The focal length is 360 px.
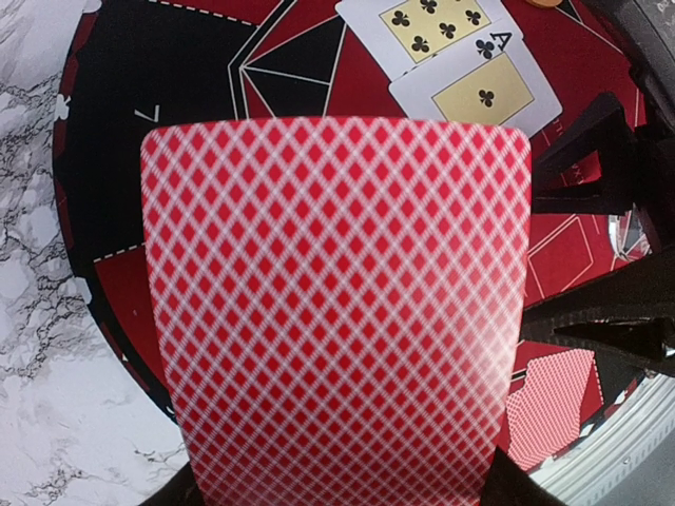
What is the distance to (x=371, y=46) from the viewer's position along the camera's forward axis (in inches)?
5.85

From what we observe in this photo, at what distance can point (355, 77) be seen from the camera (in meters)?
0.151

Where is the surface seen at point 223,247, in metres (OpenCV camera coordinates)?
(-0.018, -0.002, 0.051)

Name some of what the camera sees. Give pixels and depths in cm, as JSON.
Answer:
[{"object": "red-backed card", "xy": [336, 306], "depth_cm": 5.4}]

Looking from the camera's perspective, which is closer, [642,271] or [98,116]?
[642,271]

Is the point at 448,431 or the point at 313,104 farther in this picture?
the point at 313,104

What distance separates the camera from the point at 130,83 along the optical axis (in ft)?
0.445

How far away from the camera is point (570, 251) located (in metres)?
0.185

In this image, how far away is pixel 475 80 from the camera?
15.8 cm

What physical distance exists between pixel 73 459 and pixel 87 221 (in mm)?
171

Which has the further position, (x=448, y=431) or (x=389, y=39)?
(x=389, y=39)

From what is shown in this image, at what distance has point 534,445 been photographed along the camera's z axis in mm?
214

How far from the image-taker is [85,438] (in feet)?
0.556

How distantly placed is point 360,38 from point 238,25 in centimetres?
5.8

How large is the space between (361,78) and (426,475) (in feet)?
0.514

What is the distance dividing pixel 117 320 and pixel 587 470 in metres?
0.402

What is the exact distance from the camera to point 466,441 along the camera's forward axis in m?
0.062

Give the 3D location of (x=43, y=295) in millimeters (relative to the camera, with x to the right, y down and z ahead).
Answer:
(-168, 20, 150)
